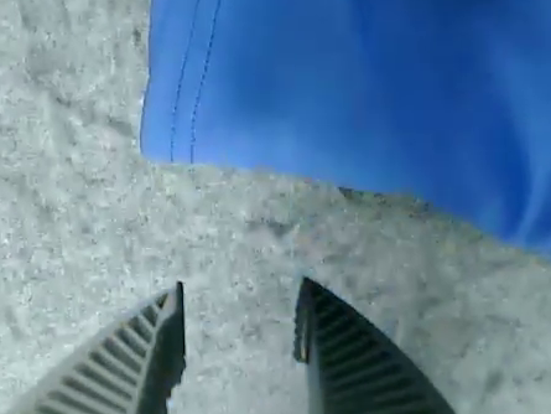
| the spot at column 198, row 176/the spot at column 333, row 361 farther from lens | The spot at column 198, row 176. |
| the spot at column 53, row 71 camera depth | 7 inches. |
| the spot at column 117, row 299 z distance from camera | 8 inches. |
